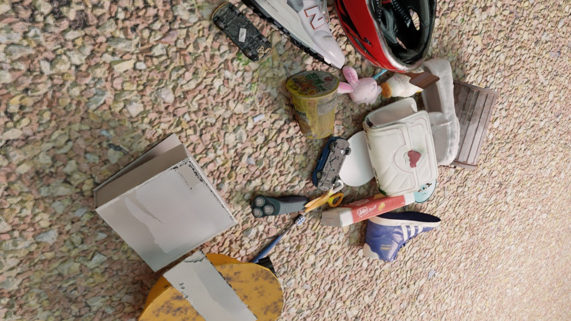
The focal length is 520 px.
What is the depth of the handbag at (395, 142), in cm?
116.3
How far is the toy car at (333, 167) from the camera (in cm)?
110.4
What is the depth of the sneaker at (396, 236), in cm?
130.9
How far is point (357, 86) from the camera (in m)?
1.058
